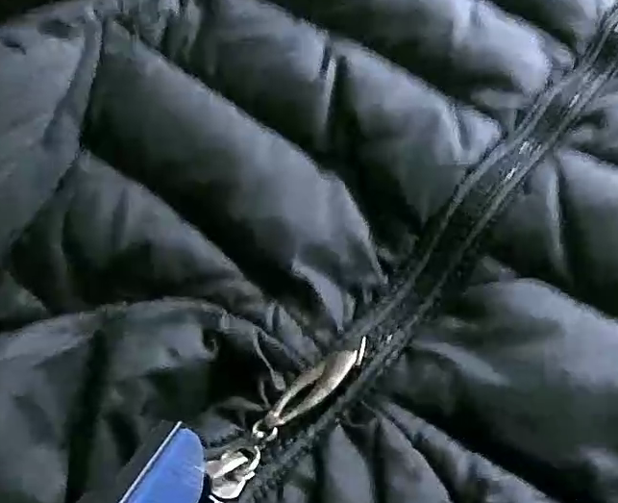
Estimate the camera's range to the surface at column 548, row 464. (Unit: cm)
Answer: 11.7 centimeters
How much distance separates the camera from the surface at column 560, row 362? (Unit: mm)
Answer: 127 millimeters
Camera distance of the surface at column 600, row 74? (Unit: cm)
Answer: 17.6 centimeters
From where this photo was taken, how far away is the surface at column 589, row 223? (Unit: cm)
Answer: 14.3 centimeters
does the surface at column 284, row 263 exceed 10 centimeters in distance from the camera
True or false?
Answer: true
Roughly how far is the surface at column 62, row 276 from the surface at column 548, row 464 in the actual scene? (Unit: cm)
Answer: 14.5 centimeters
